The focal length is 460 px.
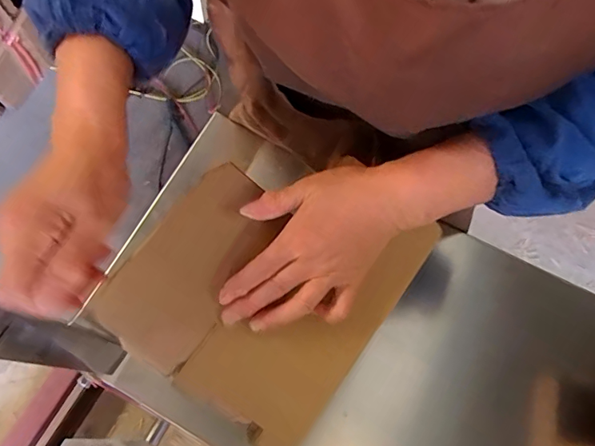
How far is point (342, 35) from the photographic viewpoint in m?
0.253

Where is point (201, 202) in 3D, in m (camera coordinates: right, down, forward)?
(-0.082, -0.017, 0.384)

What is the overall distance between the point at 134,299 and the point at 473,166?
281mm

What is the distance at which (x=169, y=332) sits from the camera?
0.370 m

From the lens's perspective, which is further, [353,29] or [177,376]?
[177,376]

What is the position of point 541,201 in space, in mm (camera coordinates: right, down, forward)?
(170, -15, 336)

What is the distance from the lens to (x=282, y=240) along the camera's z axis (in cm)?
36.8

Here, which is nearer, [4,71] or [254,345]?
[254,345]

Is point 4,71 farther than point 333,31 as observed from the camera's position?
Yes

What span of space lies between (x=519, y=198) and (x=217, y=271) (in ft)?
0.780

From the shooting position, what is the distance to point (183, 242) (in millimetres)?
380

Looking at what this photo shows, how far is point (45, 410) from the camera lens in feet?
3.358

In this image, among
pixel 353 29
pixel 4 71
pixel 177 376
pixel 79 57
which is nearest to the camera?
pixel 353 29

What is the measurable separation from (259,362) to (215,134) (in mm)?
400

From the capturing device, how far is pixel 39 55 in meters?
1.289

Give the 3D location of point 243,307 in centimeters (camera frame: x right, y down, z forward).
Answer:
(-4.5, 6.9, 37.1)

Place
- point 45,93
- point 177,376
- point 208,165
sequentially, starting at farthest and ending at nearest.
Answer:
point 45,93, point 208,165, point 177,376

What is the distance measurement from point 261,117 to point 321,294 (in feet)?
0.791

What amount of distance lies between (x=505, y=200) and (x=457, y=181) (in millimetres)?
36

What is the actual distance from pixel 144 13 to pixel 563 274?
58.33 inches

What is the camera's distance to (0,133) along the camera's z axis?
132.7 centimetres

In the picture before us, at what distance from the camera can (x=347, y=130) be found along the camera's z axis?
450 mm

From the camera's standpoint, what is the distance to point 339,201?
36.4 cm
